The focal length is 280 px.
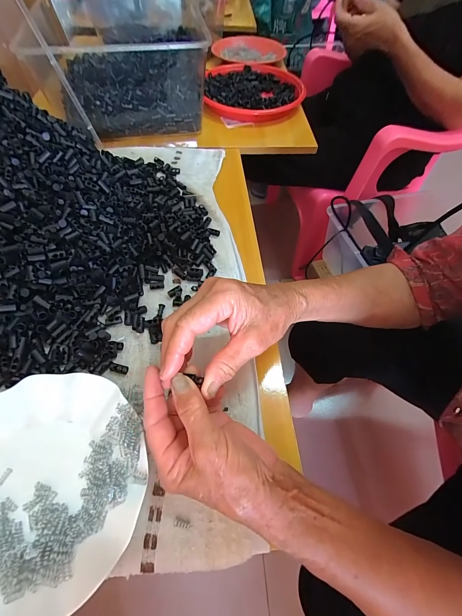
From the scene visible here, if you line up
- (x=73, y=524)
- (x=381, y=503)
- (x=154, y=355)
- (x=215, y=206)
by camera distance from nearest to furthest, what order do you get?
(x=73, y=524) → (x=154, y=355) → (x=215, y=206) → (x=381, y=503)

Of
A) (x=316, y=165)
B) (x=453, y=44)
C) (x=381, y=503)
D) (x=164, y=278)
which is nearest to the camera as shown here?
(x=164, y=278)

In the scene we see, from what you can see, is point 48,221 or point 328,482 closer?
point 48,221

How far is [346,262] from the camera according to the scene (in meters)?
0.710

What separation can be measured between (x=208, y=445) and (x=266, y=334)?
97mm

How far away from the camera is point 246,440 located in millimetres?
237

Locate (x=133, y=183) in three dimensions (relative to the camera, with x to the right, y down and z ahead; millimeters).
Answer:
(-149, -190, 432)

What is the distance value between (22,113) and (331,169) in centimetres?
74.1

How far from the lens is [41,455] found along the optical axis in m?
0.265

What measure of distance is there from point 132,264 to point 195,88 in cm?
37.3

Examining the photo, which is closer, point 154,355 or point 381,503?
point 154,355

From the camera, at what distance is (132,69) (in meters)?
0.610

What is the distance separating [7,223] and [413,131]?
74.6 centimetres

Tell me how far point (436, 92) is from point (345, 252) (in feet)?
1.268

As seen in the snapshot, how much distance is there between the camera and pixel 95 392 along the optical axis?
28.3 centimetres

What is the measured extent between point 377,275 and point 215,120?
494 millimetres

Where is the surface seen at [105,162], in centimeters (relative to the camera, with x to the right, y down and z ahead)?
(-18.2, -21.1, 41.1)

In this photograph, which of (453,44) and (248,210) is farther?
(453,44)

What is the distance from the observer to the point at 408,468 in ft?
2.372

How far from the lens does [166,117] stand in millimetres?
522

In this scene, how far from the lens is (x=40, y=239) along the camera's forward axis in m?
0.329

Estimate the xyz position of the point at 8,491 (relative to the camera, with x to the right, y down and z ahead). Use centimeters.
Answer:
(-19.4, 16.0, 24.9)

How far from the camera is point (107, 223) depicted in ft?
1.225
